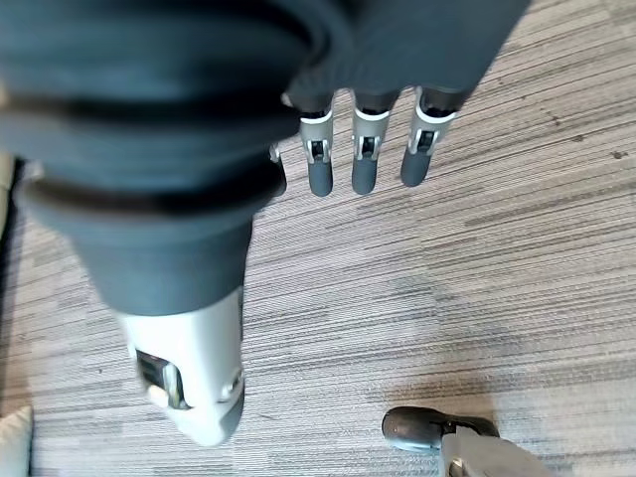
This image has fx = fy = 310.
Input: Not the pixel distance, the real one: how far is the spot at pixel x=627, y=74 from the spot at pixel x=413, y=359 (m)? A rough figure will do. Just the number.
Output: 0.62
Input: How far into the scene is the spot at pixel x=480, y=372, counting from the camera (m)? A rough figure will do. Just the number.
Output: 0.53
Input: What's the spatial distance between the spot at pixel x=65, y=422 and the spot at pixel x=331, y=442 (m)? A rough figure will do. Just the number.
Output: 0.70
